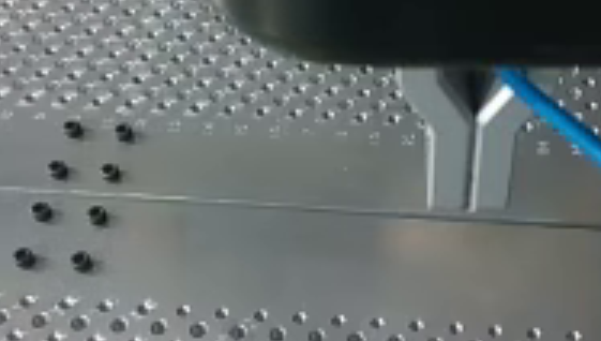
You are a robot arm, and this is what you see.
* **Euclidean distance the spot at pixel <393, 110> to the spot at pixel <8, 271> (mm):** 233
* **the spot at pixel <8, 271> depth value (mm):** 532
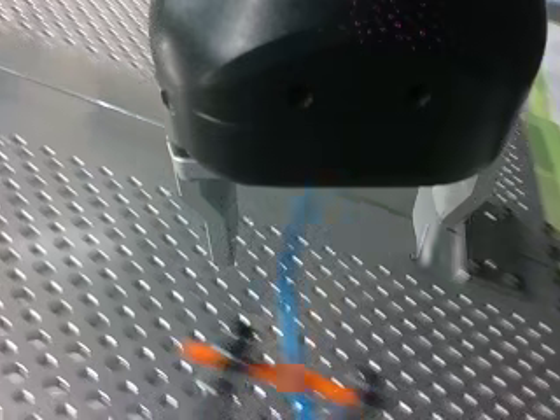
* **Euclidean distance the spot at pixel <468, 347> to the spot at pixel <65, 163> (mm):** 285
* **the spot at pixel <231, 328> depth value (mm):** 294
